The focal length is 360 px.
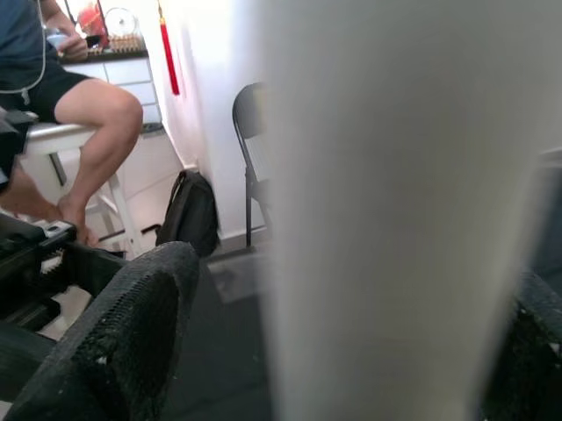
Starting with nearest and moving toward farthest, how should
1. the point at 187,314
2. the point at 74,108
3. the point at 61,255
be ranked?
the point at 187,314 < the point at 61,255 < the point at 74,108

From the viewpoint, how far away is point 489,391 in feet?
0.231

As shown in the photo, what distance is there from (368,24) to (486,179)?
0.033m

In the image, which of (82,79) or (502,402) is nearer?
(502,402)

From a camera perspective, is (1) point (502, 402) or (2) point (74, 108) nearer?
(1) point (502, 402)

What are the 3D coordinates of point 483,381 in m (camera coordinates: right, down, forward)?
(0.041, 0.035, 0.071)

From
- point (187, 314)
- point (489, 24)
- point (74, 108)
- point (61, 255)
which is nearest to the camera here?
point (489, 24)

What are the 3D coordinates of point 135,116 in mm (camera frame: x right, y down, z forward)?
(-390, -240, 949)

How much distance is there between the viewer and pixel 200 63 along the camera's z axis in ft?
3.092

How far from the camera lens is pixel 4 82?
0.908m

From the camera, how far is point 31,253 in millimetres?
178

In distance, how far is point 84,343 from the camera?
0.059m

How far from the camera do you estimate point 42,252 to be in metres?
0.184

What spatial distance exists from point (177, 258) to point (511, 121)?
0.071 metres

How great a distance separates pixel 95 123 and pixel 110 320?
1.027 metres

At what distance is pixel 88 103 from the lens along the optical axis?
93.0 centimetres

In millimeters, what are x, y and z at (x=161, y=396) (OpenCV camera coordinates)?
(-23, 37, 68)

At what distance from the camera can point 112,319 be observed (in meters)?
0.064

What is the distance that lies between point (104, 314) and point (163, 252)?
20 millimetres

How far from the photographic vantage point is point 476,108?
0.057m

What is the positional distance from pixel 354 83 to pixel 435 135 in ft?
0.052
